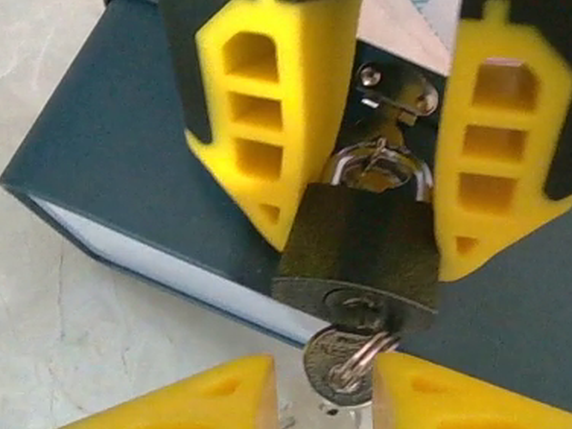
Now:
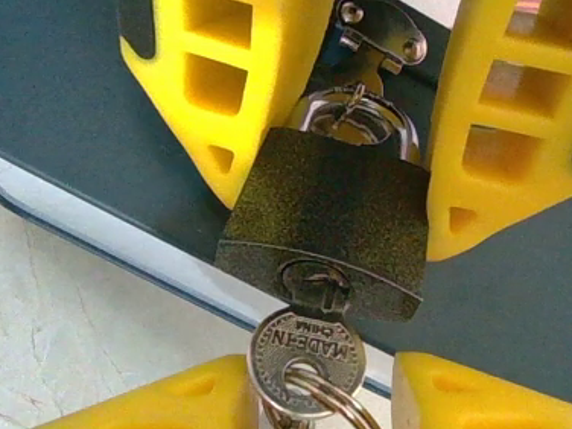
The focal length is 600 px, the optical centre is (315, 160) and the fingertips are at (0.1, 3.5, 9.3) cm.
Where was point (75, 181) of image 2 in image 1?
[153, 236]
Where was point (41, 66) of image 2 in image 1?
[124, 149]
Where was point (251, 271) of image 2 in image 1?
[300, 300]
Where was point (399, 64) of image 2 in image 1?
[413, 116]
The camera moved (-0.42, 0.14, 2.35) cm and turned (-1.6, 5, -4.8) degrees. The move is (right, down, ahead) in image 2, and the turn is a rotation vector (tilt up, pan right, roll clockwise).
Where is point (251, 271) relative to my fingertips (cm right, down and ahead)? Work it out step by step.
Same point in image 1: (300, 300)
Lens distortion: too large to triangulate
Depth ≈ 9.4 cm
Right of the camera = (x - centre x) * depth / focal length = (251 - 315) * 9.4 / 600 = -1.0 cm
Down from the camera = (y - centre y) * depth / focal length = (271 - 160) * 9.4 / 600 = 1.7 cm
Offset = (right, down, depth) - fingertips = (-1.0, 1.7, 9.4) - (0.1, 3.5, 9.3) = (-1.1, -1.8, 0.1) cm
Between the fingers? maybe
